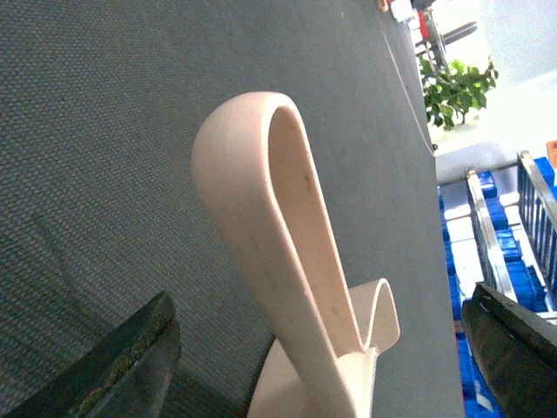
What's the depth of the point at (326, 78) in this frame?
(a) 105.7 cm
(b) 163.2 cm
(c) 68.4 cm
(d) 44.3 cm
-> (d)
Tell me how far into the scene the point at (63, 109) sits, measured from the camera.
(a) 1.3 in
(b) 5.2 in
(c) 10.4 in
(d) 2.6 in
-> (b)
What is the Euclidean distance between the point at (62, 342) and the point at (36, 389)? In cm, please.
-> 1.8 cm
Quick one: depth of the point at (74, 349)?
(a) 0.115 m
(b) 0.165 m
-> (a)
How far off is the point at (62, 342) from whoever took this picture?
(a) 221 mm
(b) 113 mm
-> (b)
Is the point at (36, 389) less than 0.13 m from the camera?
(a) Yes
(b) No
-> (a)
